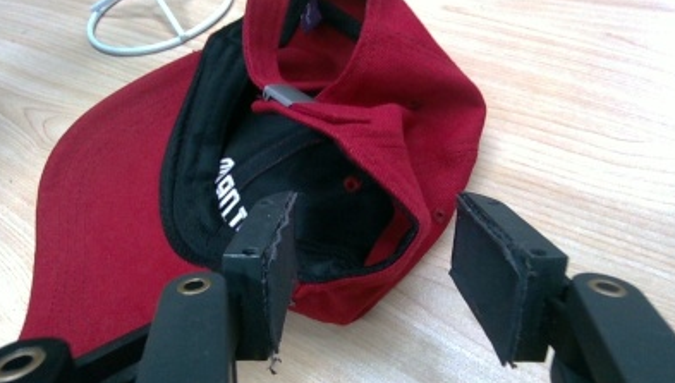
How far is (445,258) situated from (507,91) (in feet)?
0.408

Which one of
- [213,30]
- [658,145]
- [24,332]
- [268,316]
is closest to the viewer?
[268,316]

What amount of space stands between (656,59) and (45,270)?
14.66 inches

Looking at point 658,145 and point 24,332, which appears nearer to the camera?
point 24,332

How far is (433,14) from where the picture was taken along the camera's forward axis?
0.292 metres

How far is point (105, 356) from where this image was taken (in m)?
0.063

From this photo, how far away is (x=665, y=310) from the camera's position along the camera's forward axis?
0.149 metres

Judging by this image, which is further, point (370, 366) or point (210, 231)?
point (210, 231)

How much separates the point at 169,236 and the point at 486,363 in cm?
15.3

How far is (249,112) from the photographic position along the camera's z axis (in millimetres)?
216

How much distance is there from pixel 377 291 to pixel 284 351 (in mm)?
47

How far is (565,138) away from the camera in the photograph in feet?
0.673

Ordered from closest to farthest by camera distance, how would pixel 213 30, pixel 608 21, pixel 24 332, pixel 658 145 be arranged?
pixel 24 332 → pixel 658 145 → pixel 608 21 → pixel 213 30

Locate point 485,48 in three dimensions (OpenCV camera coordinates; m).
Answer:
(0.103, -0.100, 0.259)

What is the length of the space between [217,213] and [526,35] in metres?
0.241

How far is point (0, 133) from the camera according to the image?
0.894ft

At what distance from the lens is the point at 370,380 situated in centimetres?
14.6

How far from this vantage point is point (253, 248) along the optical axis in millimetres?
75

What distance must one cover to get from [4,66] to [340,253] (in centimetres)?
36.1

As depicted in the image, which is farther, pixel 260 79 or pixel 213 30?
pixel 213 30

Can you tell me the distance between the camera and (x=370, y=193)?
0.173 meters

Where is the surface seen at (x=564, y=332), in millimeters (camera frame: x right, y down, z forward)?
(41, 26, 66)

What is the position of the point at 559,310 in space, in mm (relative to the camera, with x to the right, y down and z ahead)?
(41, 22, 68)
